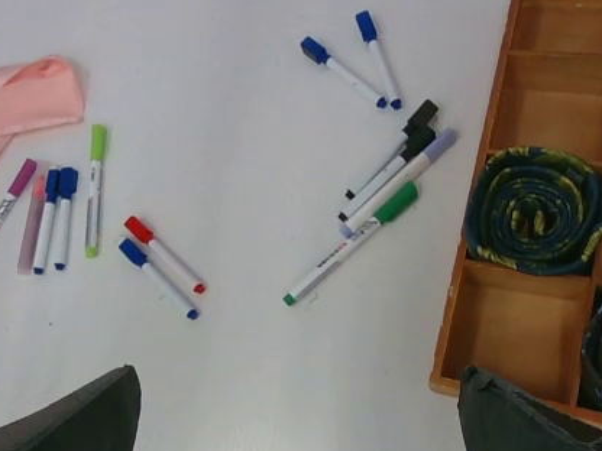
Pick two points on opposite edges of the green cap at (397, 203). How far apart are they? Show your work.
Actual size ≈ 4.0 cm
Edge pixels: (378, 221), (416, 187)
Size in pixels = √((416 − 378)² + (221 − 187)²) = 51 px
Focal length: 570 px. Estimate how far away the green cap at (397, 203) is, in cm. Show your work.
Distance = focal length × actual size ÷ size in pixels = 570 × 4.0 ÷ 51 = 44.7 cm
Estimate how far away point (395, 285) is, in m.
0.445
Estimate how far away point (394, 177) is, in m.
0.460
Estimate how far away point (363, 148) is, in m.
0.483
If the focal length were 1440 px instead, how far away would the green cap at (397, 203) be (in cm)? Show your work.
Distance = focal length × actual size ÷ size in pixels = 1440 × 4.0 ÷ 51 = 112.9 cm
